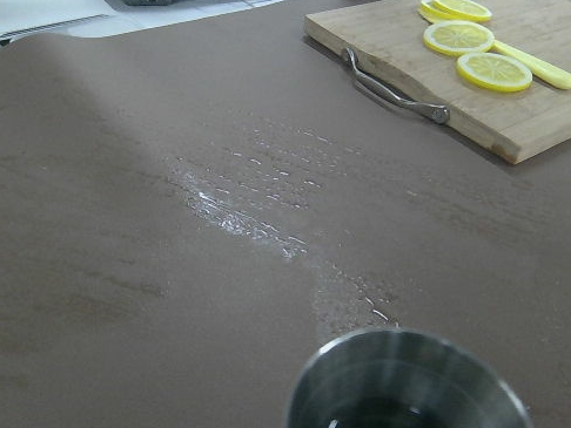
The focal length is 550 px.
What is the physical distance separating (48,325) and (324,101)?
253 millimetres

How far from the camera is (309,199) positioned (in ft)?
1.06

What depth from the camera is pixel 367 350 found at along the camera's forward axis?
0.14 m

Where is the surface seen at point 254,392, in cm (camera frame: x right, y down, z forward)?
(-1.3, 7.4, 22.7)

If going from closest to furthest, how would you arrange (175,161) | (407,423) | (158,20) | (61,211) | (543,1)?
1. (407,423)
2. (61,211)
3. (175,161)
4. (543,1)
5. (158,20)

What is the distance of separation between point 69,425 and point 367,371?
0.13 meters

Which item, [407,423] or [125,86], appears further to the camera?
[125,86]

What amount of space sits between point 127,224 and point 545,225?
0.24 m

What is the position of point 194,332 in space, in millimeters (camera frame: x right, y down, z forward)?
(-41, 54, 248)

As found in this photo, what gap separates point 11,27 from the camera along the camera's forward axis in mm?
699

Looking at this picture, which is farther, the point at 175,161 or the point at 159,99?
the point at 159,99

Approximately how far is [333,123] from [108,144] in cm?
15.2

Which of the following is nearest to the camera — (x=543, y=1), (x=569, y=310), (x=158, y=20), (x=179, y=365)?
(x=179, y=365)

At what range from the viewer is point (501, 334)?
258 mm

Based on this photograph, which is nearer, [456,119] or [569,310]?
[569,310]

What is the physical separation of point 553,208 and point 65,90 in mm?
340

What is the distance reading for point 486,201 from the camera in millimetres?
335

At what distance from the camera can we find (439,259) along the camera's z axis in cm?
29.4

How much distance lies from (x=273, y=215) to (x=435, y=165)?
0.396ft

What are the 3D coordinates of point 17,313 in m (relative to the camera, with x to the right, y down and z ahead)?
(-0.120, 0.045, 0.250)

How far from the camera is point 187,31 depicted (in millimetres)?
488

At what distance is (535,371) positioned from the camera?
9.57 inches

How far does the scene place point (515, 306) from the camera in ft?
0.89
